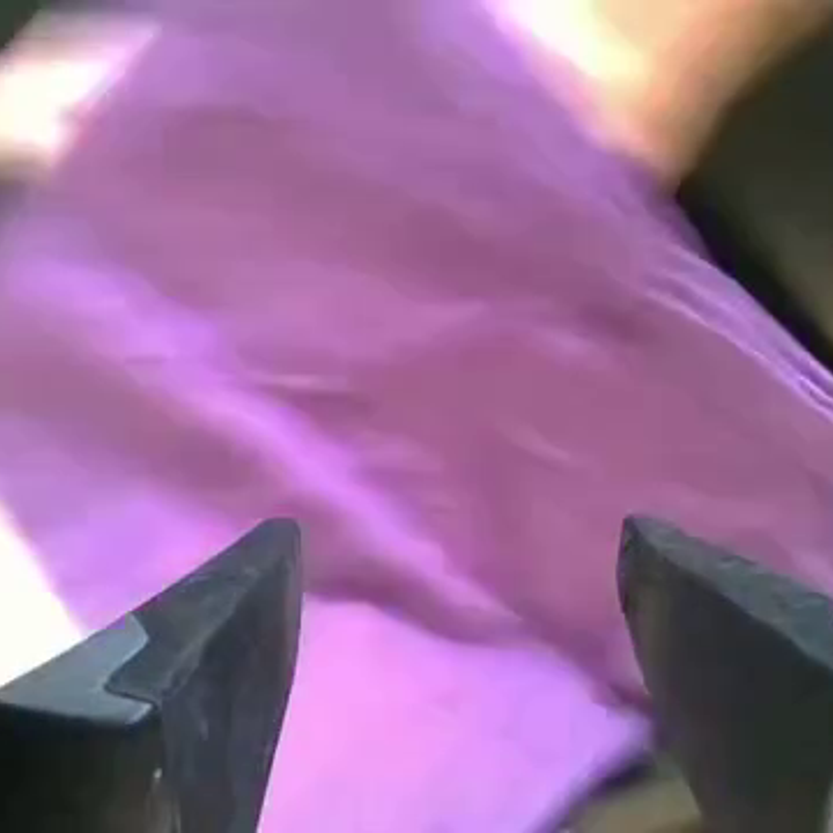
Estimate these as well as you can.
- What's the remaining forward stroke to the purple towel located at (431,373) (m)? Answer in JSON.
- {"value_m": 0.084}
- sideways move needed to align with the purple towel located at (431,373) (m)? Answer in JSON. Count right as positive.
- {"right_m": -0.002}
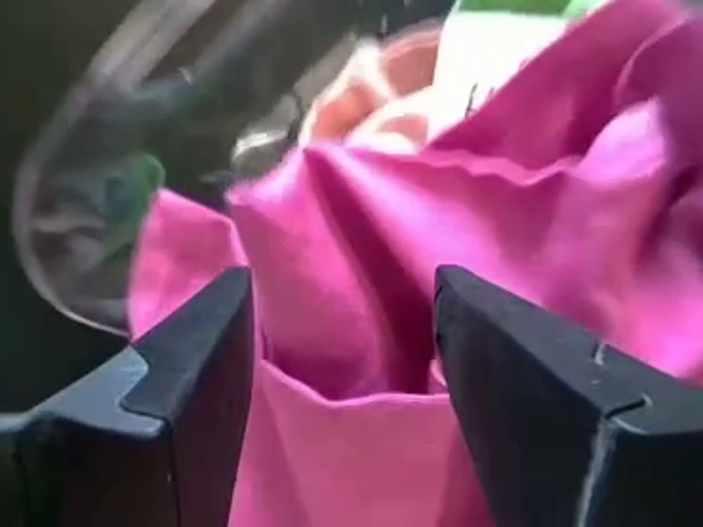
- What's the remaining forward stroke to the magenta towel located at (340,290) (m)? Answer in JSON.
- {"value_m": 0.025}
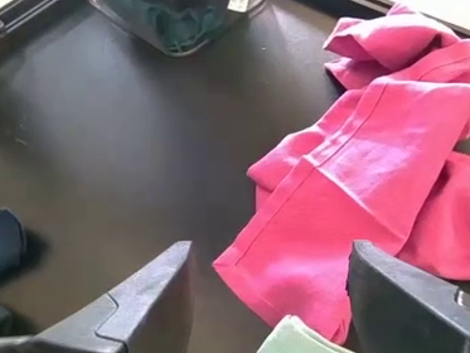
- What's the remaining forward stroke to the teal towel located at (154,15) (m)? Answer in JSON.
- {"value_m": 0.376}
